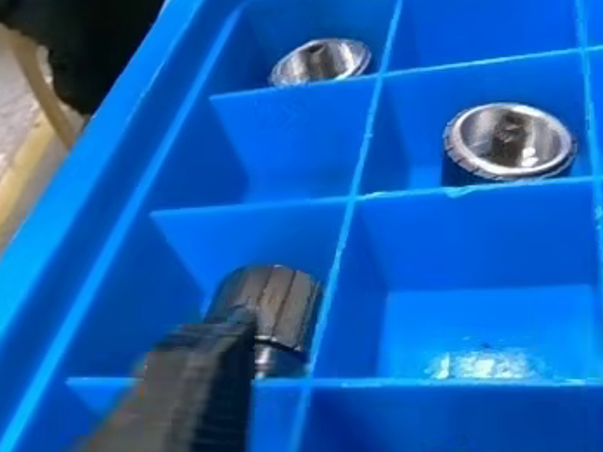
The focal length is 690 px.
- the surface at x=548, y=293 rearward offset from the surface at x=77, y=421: 1.0 in.
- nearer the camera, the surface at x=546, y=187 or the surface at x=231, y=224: The surface at x=546, y=187.
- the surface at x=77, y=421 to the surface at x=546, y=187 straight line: 4.4 in.
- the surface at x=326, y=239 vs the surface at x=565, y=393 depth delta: 2.0 in.
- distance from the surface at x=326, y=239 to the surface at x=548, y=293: 2.2 in.
